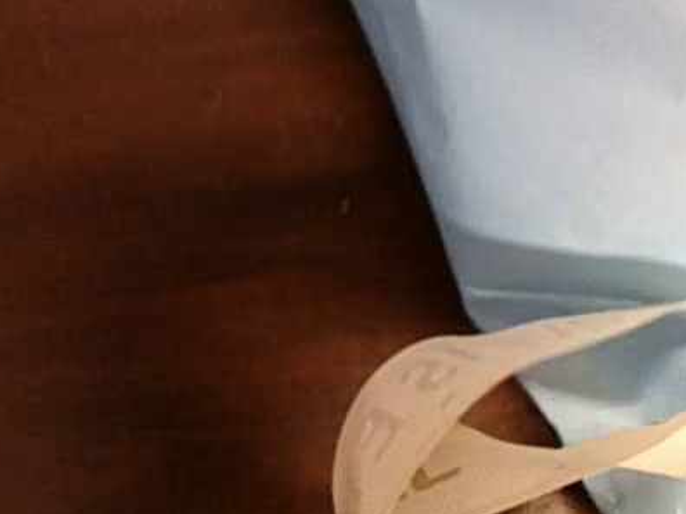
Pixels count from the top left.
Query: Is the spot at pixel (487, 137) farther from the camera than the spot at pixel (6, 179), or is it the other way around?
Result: The spot at pixel (6, 179) is farther.
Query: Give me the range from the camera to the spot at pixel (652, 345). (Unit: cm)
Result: Estimated at 12.1 cm.
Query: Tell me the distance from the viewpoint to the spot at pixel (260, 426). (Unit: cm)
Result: The depth is 13.2 cm.
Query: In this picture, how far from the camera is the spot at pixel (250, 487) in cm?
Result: Estimated at 13.0 cm.
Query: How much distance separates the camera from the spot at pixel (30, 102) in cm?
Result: Close to 12.8 cm.
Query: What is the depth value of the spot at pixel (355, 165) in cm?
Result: I'd say 14.1 cm.
